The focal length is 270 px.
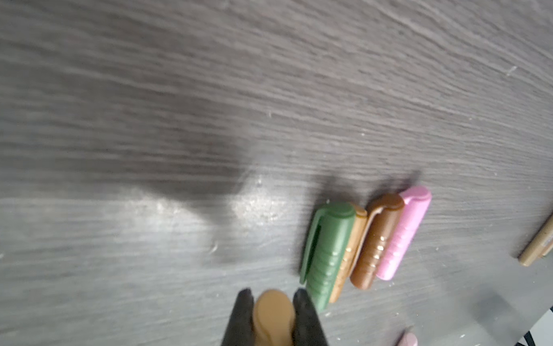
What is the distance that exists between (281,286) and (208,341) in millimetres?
47

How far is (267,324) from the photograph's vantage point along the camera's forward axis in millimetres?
78

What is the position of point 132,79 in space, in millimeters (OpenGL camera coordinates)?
(-39, 24, -71)

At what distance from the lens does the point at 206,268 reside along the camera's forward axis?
119 mm

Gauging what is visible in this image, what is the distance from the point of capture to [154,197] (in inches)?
3.62

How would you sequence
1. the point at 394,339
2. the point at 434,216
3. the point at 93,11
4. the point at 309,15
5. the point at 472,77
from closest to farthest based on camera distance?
the point at 93,11 → the point at 309,15 → the point at 472,77 → the point at 434,216 → the point at 394,339

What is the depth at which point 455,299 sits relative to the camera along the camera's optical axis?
0.292 metres

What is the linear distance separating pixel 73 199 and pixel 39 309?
0.150ft

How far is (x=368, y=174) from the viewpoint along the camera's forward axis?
0.133 metres

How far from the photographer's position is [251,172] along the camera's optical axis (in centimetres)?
10.3

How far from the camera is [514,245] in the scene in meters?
0.286

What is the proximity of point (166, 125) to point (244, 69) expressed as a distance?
29mm

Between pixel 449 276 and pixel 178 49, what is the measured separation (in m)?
0.278

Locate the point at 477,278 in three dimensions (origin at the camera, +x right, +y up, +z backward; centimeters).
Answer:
(20.5, -9.9, -28.8)

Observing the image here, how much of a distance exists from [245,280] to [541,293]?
585 millimetres

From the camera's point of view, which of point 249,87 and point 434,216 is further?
point 434,216

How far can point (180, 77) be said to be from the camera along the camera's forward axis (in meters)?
0.075

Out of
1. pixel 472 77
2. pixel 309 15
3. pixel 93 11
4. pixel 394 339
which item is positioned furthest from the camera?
pixel 394 339

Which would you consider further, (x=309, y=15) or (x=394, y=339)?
(x=394, y=339)

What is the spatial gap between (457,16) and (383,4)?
0.039 meters

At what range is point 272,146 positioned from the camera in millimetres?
101

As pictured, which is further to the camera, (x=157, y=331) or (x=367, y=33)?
(x=157, y=331)

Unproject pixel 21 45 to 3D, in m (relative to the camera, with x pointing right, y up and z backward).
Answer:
(-0.058, 0.027, -0.058)
